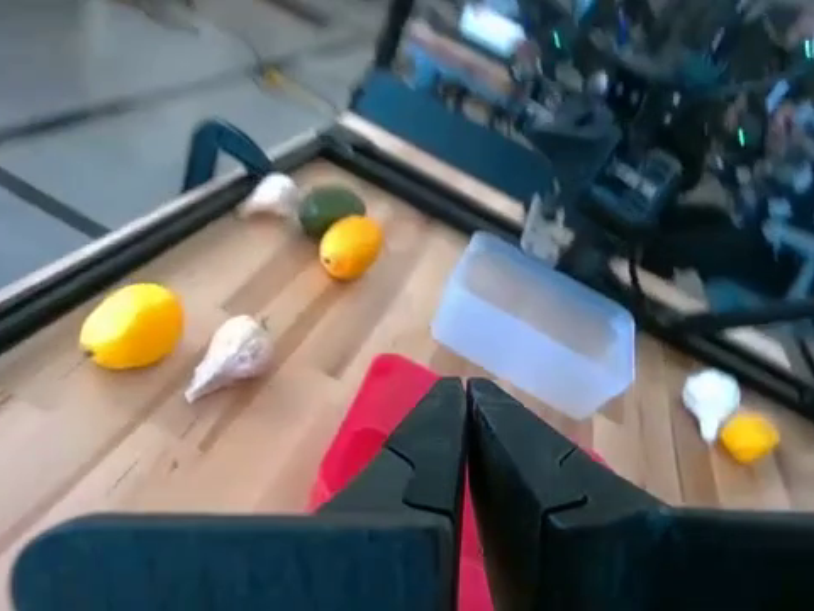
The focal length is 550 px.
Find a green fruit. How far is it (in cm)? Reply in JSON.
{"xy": [331, 202], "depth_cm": 55.4}
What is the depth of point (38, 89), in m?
2.19
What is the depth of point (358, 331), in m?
0.49
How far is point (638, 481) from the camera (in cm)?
48.2
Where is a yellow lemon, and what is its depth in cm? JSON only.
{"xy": [131, 331], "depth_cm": 34.6}
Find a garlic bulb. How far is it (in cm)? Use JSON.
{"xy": [236, 358], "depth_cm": 37.3}
